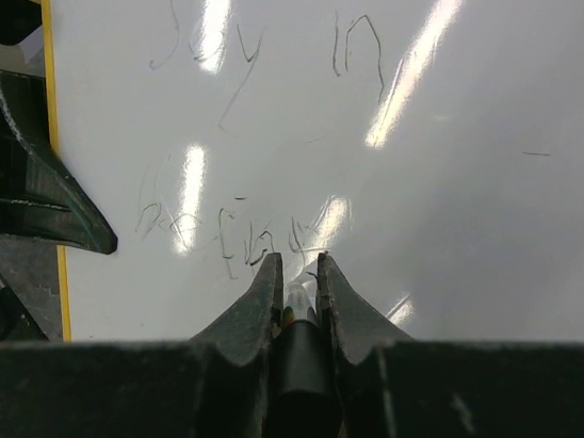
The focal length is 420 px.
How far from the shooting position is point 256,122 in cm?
22.3

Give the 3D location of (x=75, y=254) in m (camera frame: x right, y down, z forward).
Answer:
(-0.143, 0.023, 0.279)

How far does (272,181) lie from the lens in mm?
226

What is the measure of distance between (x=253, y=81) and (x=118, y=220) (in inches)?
4.79

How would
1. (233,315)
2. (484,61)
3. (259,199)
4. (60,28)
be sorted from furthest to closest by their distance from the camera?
(60,28), (259,199), (484,61), (233,315)

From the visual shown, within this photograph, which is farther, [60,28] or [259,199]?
[60,28]

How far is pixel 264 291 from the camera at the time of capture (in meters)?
0.110

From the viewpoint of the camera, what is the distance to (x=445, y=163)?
19.5cm

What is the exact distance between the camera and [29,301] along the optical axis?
1.341 feet

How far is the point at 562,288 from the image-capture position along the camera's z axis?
187 mm

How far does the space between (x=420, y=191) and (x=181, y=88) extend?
141 millimetres

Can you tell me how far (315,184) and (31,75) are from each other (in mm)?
209

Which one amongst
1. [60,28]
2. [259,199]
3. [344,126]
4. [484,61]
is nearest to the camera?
[484,61]

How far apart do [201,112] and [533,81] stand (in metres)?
0.165

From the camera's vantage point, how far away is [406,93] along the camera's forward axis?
0.641 feet

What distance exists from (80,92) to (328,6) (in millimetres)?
158

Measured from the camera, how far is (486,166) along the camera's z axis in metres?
0.189

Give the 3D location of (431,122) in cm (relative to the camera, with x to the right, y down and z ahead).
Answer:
(6.6, -4.6, 19.4)

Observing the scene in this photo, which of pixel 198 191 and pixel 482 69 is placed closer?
pixel 482 69

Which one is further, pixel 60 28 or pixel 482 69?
pixel 60 28

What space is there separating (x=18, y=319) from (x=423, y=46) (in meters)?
0.423

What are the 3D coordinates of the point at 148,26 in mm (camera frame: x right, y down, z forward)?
(-80, -108, 233)

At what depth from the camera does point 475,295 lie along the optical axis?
0.200 meters
